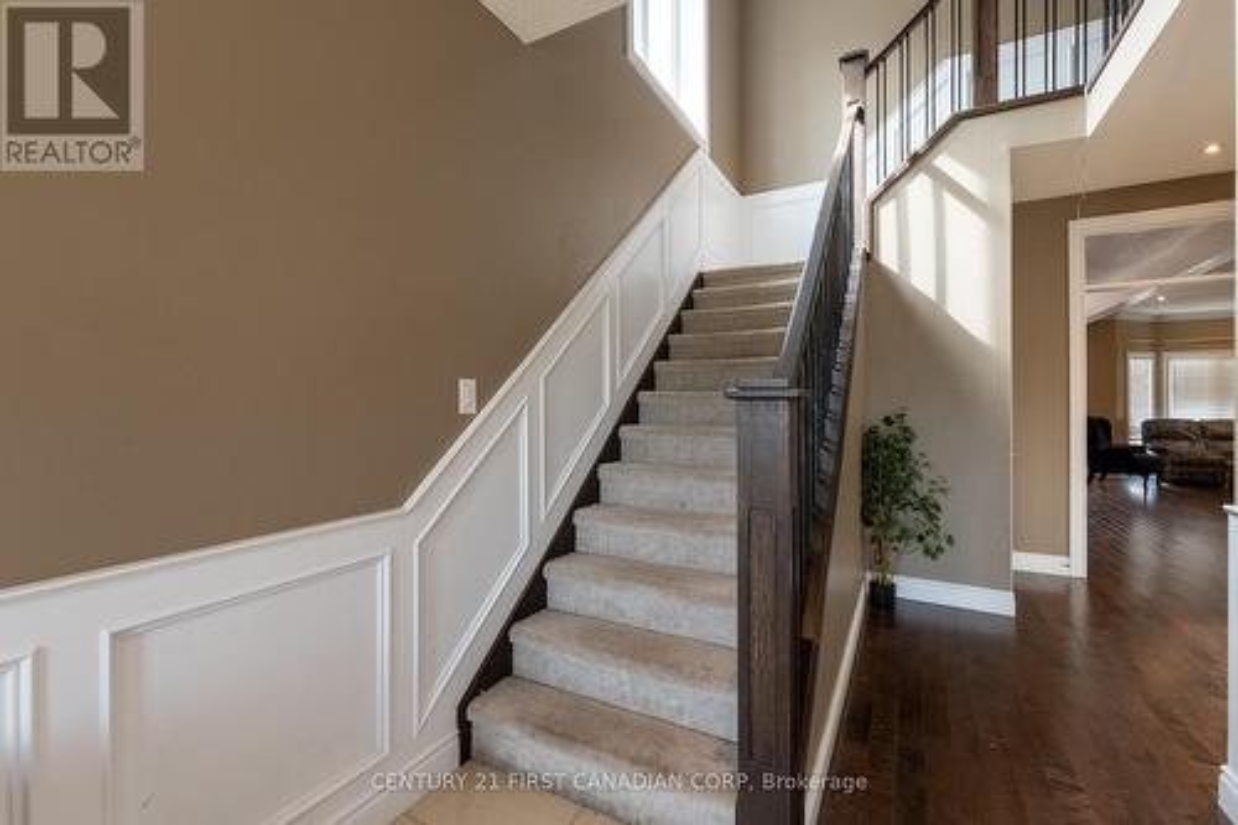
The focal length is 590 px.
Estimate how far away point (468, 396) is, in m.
2.04
